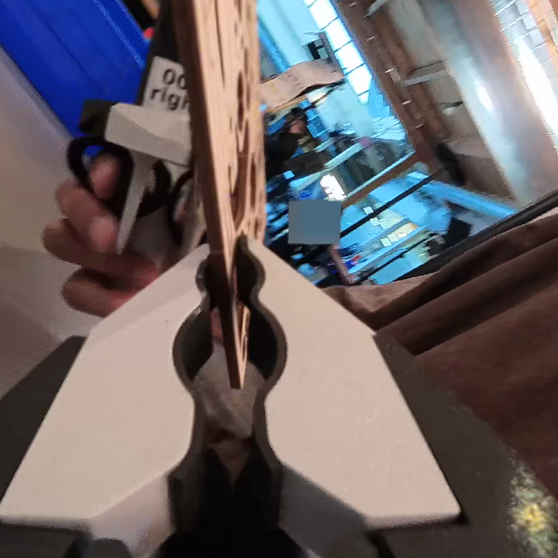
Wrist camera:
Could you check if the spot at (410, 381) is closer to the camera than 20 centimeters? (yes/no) Yes
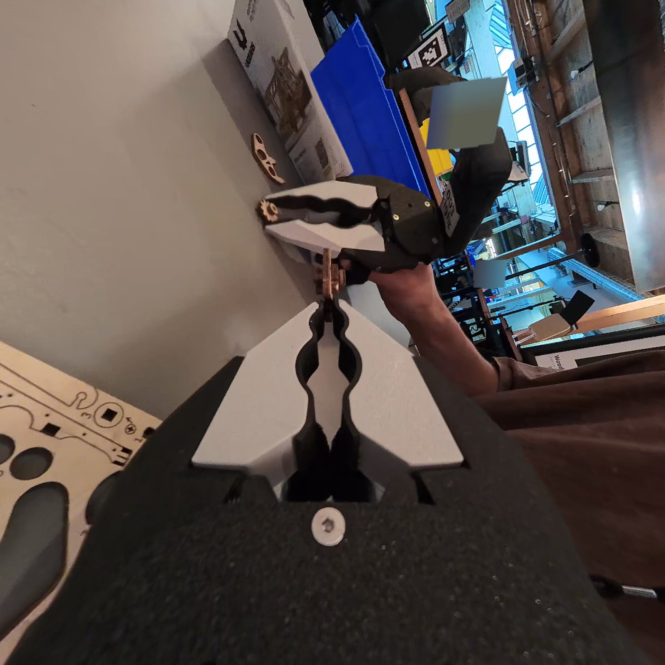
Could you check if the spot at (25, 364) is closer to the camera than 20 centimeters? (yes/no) Yes
